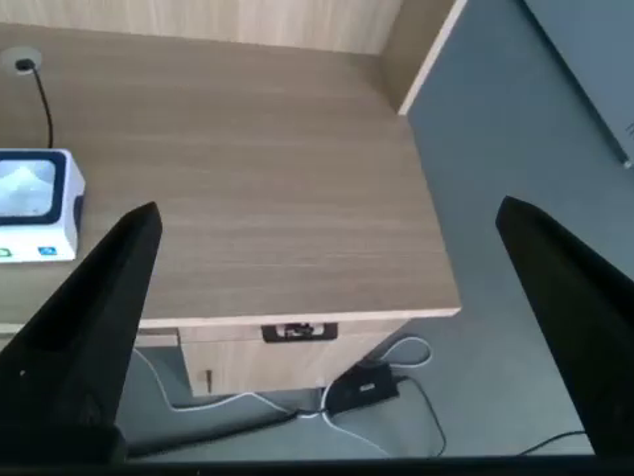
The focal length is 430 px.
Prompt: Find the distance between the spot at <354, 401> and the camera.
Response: roughly 121.2 cm

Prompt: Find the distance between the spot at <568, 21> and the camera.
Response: roughly 216.2 cm

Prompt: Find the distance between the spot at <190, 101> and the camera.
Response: roughly 62.5 cm

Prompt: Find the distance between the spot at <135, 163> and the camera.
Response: roughly 55.7 cm

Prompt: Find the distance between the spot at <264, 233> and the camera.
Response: roughly 55.4 cm

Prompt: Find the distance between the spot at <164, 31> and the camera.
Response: roughly 65.3 cm

